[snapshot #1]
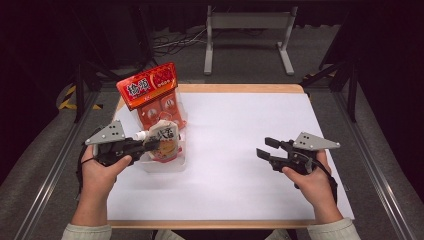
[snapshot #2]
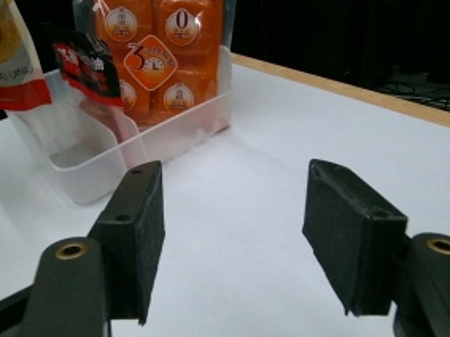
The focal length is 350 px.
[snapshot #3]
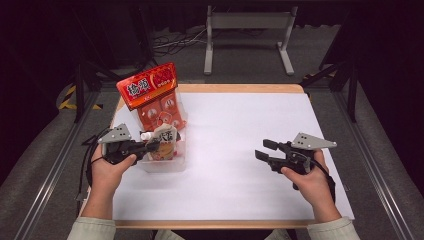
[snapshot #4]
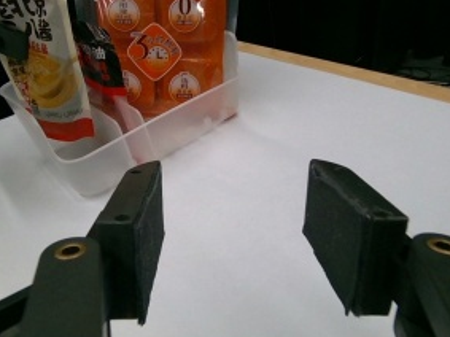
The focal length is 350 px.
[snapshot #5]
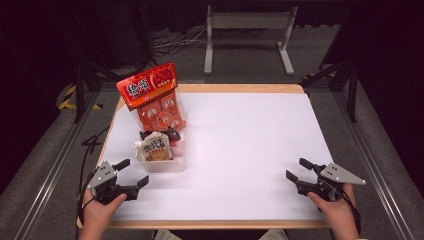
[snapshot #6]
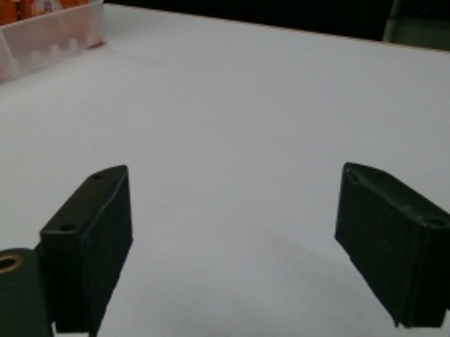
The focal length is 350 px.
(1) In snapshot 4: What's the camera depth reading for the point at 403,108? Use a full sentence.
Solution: Along the camera's viewing axis, the point at 403,108 is 39.2 cm out.
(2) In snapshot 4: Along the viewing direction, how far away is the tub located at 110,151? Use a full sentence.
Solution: The tub located at 110,151 appears at a camera distance of 31.0 cm.
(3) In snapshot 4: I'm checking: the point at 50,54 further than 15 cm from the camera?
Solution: Yes.
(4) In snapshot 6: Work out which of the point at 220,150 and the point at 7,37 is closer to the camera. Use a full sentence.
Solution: The nearer to the camera, of the point at 220,150 and the point at 7,37, is the point at 220,150.
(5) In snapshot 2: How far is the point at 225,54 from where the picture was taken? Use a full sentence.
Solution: The range from the camera to the point at 225,54 is 39.6 cm.
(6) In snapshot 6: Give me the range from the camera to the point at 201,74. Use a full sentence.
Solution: Measured from the camera, the point at 201,74 is 34.5 cm away.
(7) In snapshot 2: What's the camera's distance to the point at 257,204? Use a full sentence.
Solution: The point at 257,204 appears at a camera distance of 31.9 cm.
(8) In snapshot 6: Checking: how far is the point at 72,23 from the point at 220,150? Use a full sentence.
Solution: Measured point to point, the point at 72,23 and the point at 220,150 are 26.5 cm apart.
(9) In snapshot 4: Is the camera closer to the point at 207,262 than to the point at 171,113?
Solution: Yes.
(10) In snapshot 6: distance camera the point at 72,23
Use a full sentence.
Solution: The camera depth at the point at 72,23 is 37.5 cm.
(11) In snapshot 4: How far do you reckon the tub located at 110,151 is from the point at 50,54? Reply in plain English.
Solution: Straight-line distance, the tub located at 110,151 to the point at 50,54: 9.5 cm.
